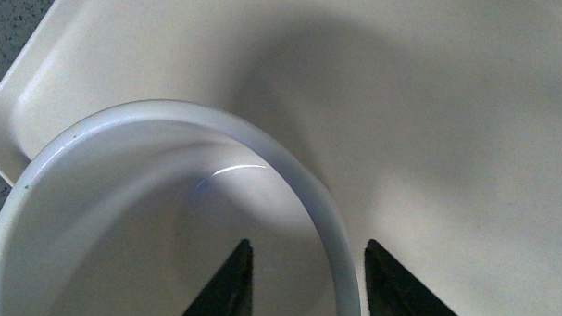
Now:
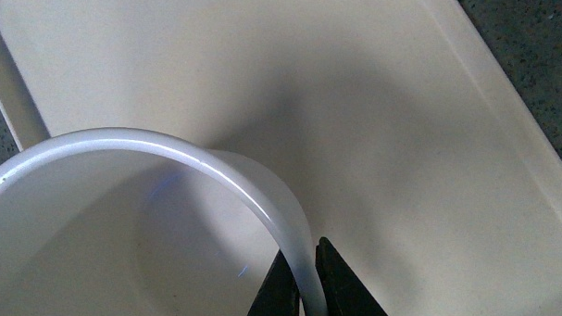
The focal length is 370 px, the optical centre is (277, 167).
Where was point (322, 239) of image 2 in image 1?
on the gripper
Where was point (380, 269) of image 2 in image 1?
[502, 238]
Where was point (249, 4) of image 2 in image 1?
[238, 23]
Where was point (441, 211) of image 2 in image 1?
[543, 146]
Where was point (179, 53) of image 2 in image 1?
[190, 102]
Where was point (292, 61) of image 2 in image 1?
[305, 59]
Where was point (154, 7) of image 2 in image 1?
[149, 69]
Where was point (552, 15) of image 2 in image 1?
out of view
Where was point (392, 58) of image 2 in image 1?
[410, 8]
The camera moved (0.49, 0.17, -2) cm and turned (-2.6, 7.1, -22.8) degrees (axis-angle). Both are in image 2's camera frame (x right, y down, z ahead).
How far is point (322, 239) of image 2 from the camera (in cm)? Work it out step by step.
Match in image 1: it moves with the camera, so can't triangulate
Depth ≈ 10.0 cm
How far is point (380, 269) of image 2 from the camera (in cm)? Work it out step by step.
Match in image 1: (502, 238)
Lens distortion: small
With the camera's turn undone = (502, 238) rotated by (2.6, -7.1, 22.8) degrees = (404, 285)
Disparity in x = 404 − 380 = 24 px
Pixels from centre = 404 − 277 = 127 px
Depth = (focal length × move right − pixels from centre × move ahead) / disparity = (370 × 0.49 − 127 × (-2)) / 24 = (181.3 − (-254)) / 24 = 435.3 / 24 = 18.1 cm
